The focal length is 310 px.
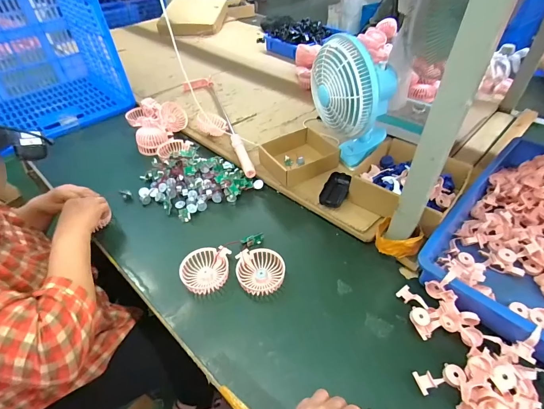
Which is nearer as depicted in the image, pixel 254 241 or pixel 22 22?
pixel 254 241

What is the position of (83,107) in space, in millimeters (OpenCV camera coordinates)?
(-658, -339, 1073)

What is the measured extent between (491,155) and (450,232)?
33.8 centimetres

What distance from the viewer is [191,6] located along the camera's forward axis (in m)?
1.585

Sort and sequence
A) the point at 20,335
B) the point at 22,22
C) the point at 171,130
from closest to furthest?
the point at 20,335 < the point at 171,130 < the point at 22,22

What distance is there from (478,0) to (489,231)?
44.5 cm

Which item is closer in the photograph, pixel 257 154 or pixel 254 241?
pixel 254 241

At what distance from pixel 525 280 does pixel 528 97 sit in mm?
1206

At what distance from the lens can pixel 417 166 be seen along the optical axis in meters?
0.486

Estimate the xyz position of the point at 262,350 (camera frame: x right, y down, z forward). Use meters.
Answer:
(-0.022, 0.330, 0.698)

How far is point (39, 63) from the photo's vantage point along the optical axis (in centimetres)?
114.6

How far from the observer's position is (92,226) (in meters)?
0.605

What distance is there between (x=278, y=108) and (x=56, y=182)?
26.66 inches

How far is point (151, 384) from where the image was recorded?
1008 millimetres

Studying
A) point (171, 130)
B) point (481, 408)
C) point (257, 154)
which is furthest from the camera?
point (171, 130)

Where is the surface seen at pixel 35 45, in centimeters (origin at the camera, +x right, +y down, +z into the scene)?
(-85.8, -57.7, 111.6)

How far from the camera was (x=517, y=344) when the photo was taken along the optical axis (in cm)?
44.0

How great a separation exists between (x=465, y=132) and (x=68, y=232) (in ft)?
3.468

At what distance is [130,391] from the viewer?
0.983 metres

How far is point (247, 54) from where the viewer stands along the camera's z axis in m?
1.422

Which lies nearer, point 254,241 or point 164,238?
point 254,241

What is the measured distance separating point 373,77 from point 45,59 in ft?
4.022

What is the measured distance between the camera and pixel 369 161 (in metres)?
0.727
